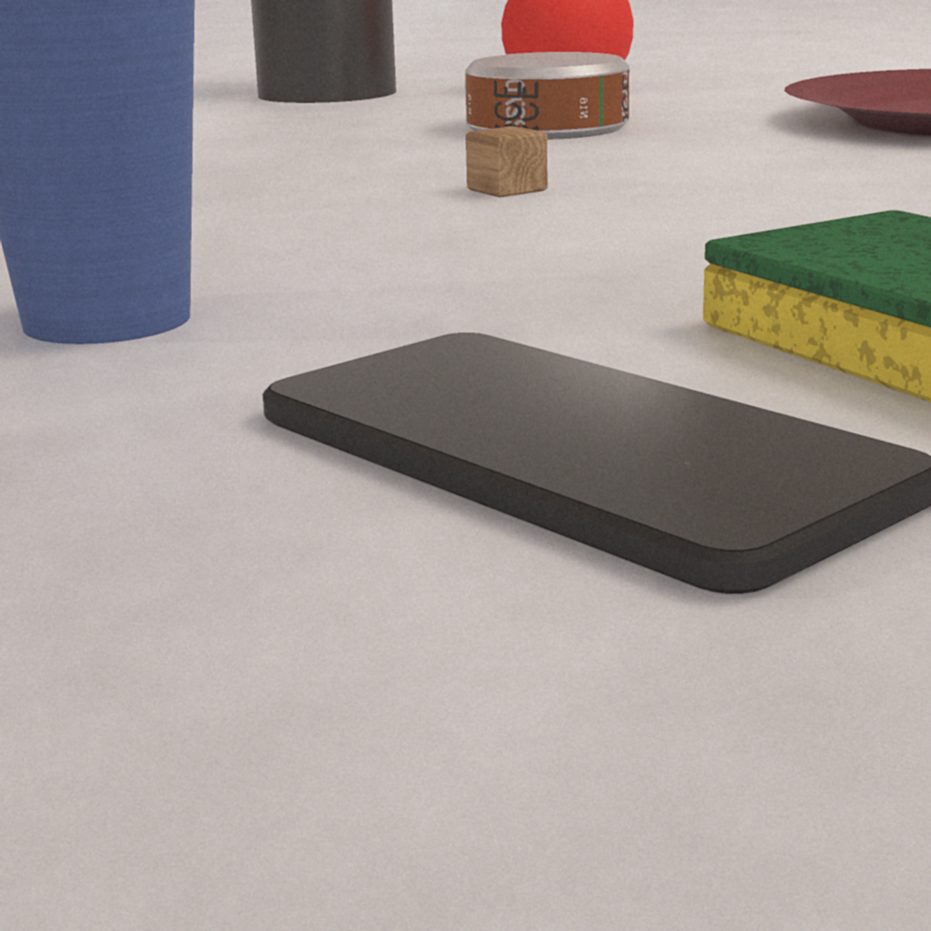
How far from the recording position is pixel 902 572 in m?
0.27

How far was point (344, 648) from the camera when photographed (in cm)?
24.9

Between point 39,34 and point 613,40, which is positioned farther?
point 613,40

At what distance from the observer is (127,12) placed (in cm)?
39.3

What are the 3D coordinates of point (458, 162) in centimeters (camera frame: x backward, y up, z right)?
(-70.0, 14.0, -0.3)

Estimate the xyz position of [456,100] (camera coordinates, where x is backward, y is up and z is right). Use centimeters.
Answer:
(-91.4, 22.1, -0.5)

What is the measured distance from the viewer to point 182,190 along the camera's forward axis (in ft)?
1.40

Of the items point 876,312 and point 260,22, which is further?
point 260,22

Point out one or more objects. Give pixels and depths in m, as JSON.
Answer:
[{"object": "can", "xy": [548, 93], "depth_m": 0.745}, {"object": "cube", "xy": [506, 161], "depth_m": 0.611}]

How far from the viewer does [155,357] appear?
412 millimetres

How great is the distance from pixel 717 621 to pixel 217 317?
0.24 m

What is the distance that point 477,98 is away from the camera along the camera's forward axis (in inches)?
30.18

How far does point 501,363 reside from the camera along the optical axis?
37.0 cm

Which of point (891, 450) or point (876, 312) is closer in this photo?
point (891, 450)

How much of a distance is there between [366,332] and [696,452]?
148 millimetres

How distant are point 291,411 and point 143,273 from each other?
101 mm

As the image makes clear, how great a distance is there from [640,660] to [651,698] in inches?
0.49

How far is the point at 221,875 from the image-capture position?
0.630ft
